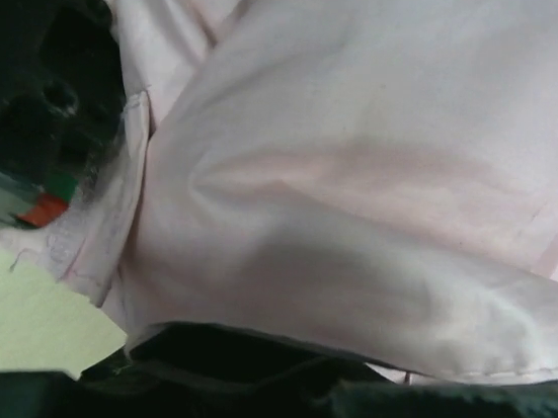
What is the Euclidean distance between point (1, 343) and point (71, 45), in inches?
5.1 in
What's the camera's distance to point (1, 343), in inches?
5.9 in
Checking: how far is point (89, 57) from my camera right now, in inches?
2.7 in
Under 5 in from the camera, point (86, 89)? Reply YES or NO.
YES
